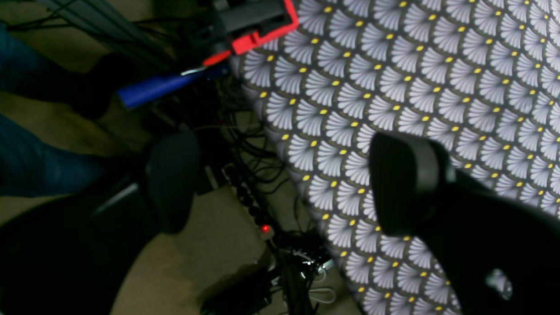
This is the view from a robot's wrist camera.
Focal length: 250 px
1. Work out how far pixel x=199, y=29 is from the camera's viewpoint.
A) 74mm
B) 159mm
B
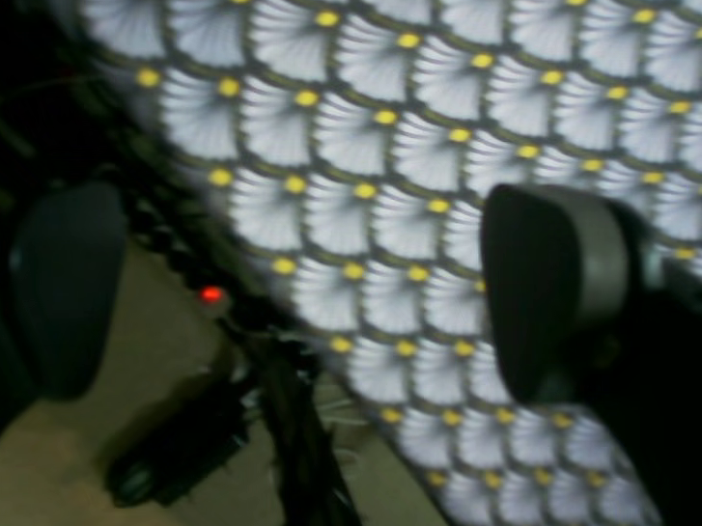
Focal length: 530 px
2. Work out how far pixel x=276, y=147 is from the camera's viewpoint.
A) 179mm
B) 38mm
C) 18mm
D) 83mm
A
